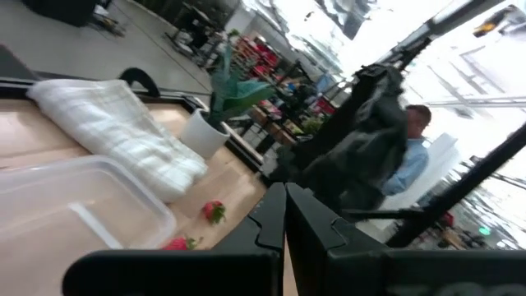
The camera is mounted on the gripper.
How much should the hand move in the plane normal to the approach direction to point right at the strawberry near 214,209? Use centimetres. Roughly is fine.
9 left, then 19 down
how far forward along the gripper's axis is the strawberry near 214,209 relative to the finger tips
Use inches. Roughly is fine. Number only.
11
